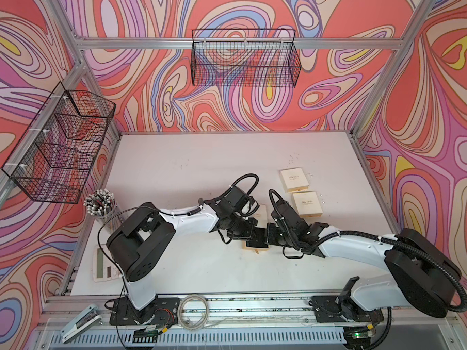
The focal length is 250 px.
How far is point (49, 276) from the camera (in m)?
0.78
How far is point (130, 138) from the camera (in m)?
1.23
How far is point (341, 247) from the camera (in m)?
0.56
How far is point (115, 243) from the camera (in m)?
0.49
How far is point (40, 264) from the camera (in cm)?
75.0
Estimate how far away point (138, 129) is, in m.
1.24
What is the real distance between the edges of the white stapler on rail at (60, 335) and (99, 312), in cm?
10.7
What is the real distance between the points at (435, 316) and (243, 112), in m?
0.93
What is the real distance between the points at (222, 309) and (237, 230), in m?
0.25
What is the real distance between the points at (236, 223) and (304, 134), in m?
0.68
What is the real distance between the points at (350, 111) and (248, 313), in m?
0.96
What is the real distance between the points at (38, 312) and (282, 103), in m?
1.15
